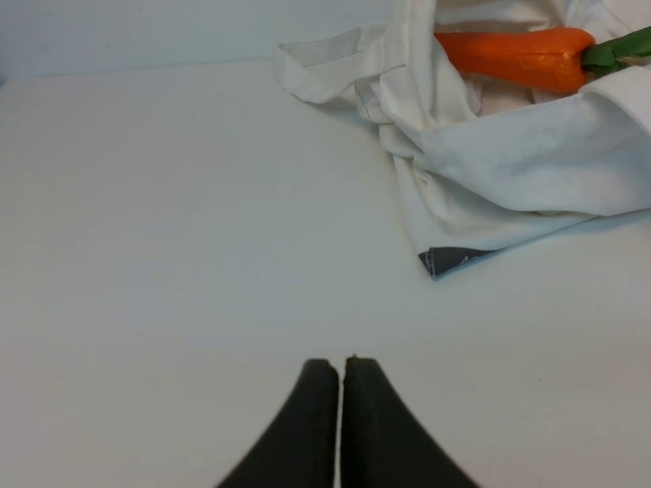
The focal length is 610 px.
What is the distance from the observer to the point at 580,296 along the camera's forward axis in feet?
1.006

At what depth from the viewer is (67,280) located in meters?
0.337

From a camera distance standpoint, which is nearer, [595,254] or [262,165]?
[595,254]

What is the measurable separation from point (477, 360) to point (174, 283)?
16.3cm

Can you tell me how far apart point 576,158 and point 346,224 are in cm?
13.0

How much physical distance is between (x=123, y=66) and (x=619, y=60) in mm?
390

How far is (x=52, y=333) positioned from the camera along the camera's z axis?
308 millimetres

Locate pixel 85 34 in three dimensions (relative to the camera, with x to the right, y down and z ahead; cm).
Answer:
(-20.0, -17.4, 51.4)

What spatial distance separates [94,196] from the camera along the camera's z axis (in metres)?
0.395

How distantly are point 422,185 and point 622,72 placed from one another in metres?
0.119

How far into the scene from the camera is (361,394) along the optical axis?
9.8 centimetres

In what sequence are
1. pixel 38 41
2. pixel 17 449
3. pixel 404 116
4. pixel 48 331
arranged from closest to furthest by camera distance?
pixel 17 449
pixel 48 331
pixel 404 116
pixel 38 41

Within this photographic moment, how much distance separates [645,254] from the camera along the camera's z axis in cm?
32.6

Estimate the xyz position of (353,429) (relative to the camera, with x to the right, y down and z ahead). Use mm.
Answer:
(4, 28, 93)

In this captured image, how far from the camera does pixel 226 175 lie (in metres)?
0.405

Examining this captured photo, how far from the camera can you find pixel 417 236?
341mm

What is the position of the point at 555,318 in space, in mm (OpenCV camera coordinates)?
(111, 36, 297)

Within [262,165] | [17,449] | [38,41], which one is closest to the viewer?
[17,449]

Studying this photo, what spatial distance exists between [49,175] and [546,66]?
1.093 feet

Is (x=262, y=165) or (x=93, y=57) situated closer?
(x=262, y=165)

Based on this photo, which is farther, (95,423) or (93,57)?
(93,57)

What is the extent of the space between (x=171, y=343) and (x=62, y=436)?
62mm

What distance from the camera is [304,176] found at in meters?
0.400
